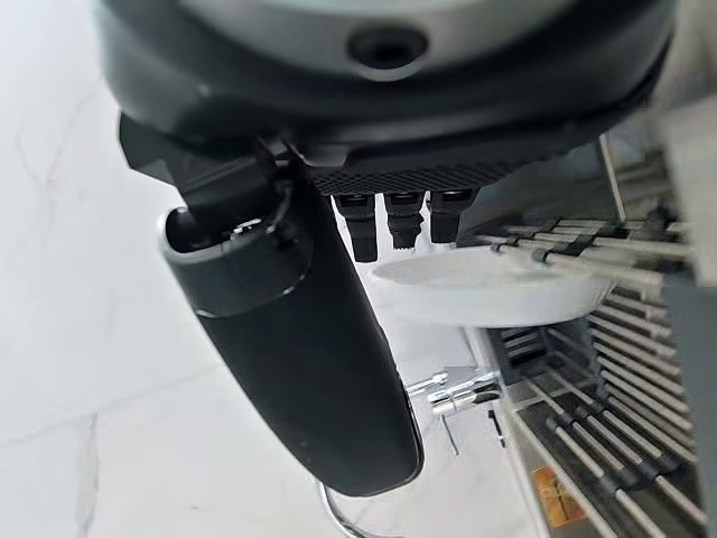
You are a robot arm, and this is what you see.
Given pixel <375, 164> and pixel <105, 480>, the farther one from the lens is pixel <105, 480>.
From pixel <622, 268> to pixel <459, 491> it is 0.593 m.
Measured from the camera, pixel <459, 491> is 0.610 m away.
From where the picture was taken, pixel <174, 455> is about 0.565 m away.
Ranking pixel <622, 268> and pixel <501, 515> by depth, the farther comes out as pixel <501, 515>.
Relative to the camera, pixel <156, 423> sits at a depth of 0.560 m.
